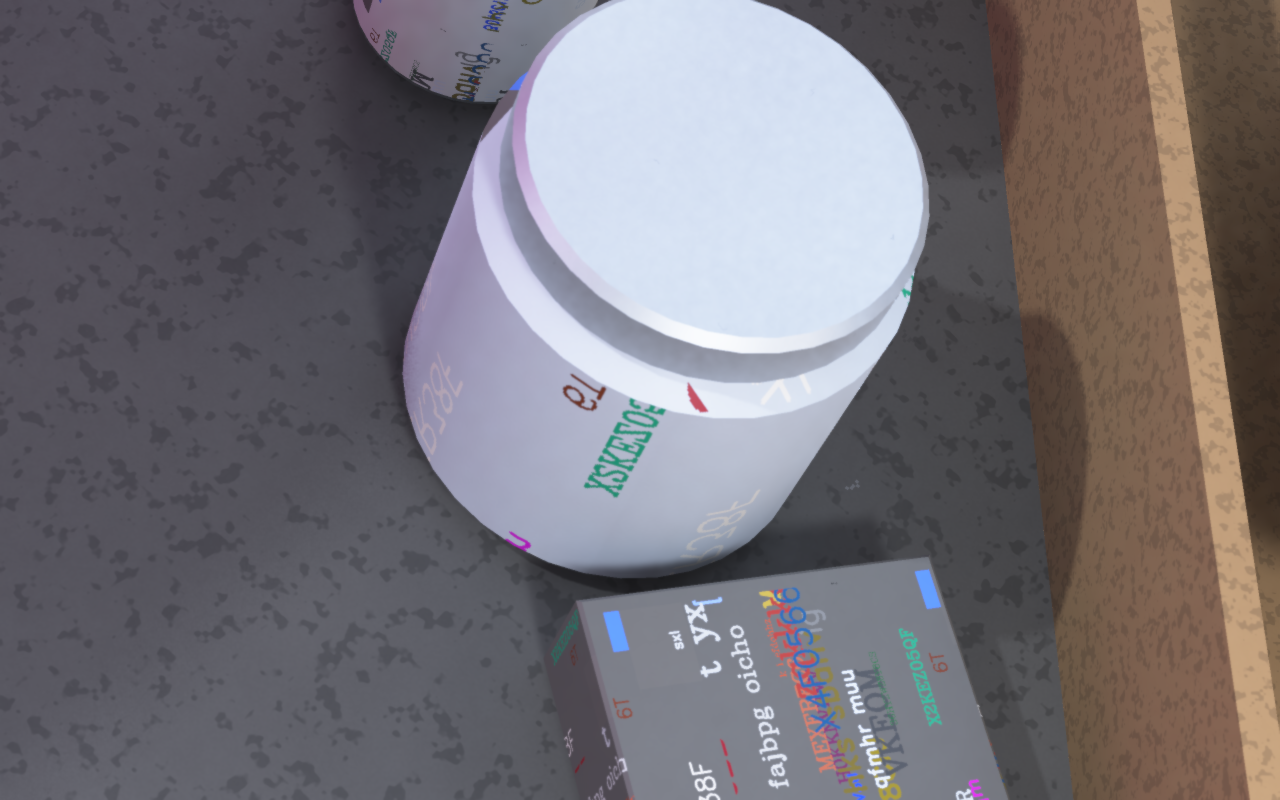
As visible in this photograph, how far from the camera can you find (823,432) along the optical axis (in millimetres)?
572

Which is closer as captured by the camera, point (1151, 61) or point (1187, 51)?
point (1151, 61)

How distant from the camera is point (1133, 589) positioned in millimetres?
587

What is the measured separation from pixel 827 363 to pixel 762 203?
0.105 ft

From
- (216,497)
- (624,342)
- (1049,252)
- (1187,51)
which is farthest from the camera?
(1187,51)

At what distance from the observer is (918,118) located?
68.4cm

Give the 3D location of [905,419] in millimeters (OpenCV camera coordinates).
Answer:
(58, 4, 641)

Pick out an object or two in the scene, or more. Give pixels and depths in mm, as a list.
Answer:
- jar (663, 283): 526 mm

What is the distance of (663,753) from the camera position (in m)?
0.554

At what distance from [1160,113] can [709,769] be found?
0.548ft

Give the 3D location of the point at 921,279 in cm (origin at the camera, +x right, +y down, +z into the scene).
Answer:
(6.4, -2.7, 66.1)

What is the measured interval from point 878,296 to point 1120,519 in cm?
9.2

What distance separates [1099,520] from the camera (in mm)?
607

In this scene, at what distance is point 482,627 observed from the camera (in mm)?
589

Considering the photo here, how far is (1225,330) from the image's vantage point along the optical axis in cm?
67.3

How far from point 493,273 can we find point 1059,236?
159 millimetres

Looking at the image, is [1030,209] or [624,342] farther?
[1030,209]

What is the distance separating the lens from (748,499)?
578mm
